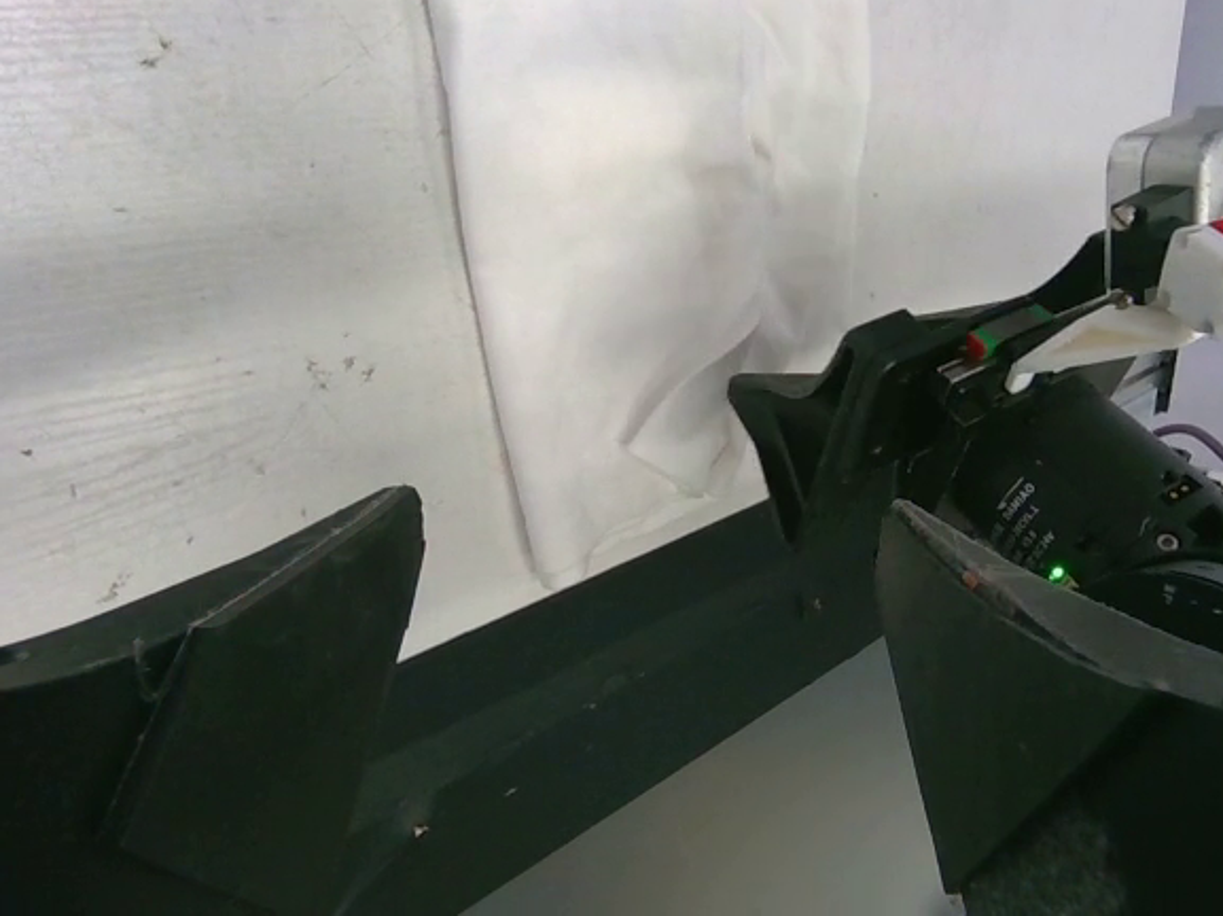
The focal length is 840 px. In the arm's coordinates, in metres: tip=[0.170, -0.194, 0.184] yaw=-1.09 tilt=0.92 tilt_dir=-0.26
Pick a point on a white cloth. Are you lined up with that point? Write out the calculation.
White cloth: at (651, 58)
Going straight down, the gripper lands at: (323, 369)
Offset right in the picture ≈ 0.134 m
Offset up in the picture ≈ 0.108 m
Picture right, in the arm's axes = (cos(yaw), sin(yaw)) = (cos(-1.09), sin(-1.09)) = (0.462, -0.887)
Picture up, in the arm's axes = (-sin(yaw), cos(yaw)) = (0.887, 0.462)
Move = offset right × picture right + offset up × picture up = 0.134 × (0.462, -0.887) + 0.108 × (0.887, 0.462) = (0.158, -0.069) m
Goal = tip + move = (0.170, -0.194) + (0.158, -0.069) = (0.328, -0.263) m
Distance to move = √(0.158² + (-0.069)²) = 0.172 m
Lined up (within 0.02 m)? 0.172 ≥ 0.02, so no
